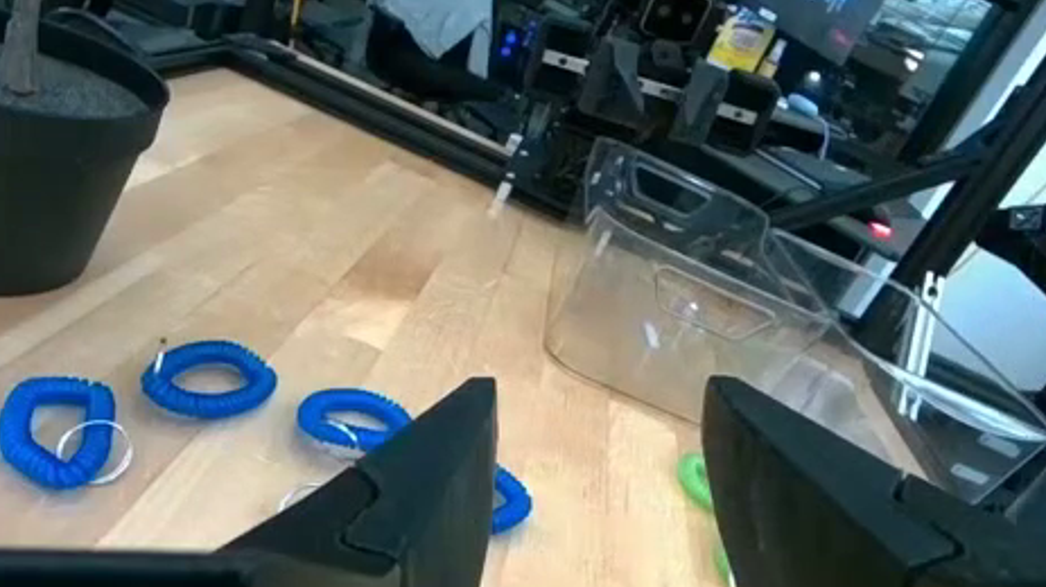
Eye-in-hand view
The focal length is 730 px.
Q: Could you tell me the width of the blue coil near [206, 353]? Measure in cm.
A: Something like 5.7 cm.
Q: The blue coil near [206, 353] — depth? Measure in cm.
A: That's 33.1 cm.
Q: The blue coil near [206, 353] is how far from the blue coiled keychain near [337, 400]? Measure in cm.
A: I get 6.3 cm.
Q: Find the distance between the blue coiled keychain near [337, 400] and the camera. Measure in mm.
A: Its depth is about 343 mm.
